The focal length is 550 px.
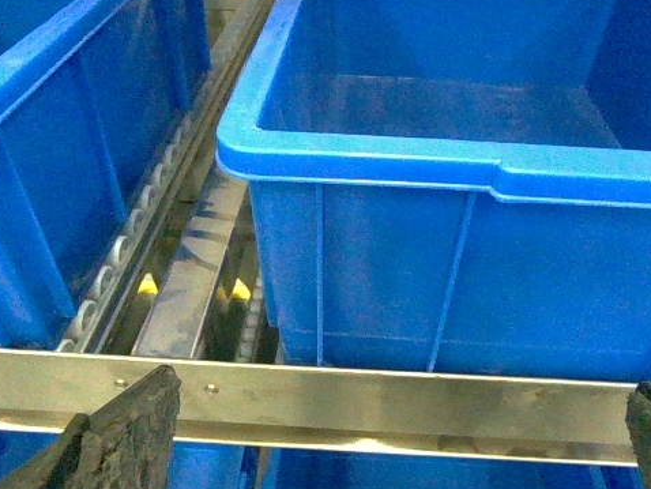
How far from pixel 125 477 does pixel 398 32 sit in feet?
2.063

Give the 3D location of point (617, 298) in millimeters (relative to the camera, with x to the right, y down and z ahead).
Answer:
(147, 27, 264)

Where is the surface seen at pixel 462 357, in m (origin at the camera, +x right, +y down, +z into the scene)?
(0.080, 0.066, 0.310)

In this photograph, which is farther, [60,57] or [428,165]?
[60,57]

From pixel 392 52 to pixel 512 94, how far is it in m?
0.150

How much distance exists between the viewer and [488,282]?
267mm

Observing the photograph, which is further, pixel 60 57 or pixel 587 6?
pixel 587 6

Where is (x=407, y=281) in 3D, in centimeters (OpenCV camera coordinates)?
(4.2, 1.9, 27.3)

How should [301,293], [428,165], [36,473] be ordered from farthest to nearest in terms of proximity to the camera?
1. [301,293]
2. [428,165]
3. [36,473]

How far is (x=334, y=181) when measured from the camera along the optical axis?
8.82 inches

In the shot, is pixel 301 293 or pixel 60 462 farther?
pixel 301 293

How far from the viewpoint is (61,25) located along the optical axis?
33.2 cm

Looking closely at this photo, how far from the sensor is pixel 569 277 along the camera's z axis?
10.15 inches

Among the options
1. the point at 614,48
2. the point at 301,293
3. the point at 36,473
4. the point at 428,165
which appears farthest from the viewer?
the point at 614,48

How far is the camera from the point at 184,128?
550 mm

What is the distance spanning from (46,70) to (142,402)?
0.898 ft

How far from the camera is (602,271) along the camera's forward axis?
0.827 feet

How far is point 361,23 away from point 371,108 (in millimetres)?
104

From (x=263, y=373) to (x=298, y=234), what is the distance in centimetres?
8.3

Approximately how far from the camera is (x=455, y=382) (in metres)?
0.279

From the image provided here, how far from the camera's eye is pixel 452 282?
265mm

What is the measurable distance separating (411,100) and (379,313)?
39.5 centimetres

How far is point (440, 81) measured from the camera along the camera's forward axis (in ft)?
2.174
